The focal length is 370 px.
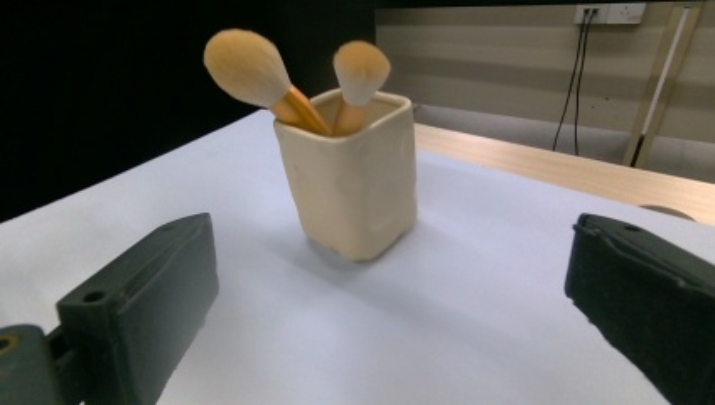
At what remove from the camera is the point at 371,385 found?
207 mm

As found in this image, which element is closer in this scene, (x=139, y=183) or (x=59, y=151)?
(x=139, y=183)

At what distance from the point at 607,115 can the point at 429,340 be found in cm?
134.2

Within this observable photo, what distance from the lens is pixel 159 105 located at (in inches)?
32.57

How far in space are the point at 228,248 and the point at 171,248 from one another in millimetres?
266

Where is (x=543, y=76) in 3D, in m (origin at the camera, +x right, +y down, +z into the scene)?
(0.657, -0.439, 1.279)

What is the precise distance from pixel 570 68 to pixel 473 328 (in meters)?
1.292

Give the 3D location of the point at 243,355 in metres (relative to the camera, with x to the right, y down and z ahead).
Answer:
(-0.072, 0.098, 0.233)

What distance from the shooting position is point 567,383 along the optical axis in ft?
0.632

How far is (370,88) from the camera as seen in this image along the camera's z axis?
0.627ft

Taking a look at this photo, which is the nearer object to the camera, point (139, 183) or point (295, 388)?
point (295, 388)

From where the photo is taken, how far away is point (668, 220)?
280mm

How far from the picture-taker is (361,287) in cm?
26.7

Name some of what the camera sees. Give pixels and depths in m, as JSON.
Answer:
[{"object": "cup", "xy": [353, 191], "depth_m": 0.242}]

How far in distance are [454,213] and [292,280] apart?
0.149 metres

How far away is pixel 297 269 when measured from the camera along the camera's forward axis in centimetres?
29.1

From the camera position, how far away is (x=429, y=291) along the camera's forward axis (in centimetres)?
25.6
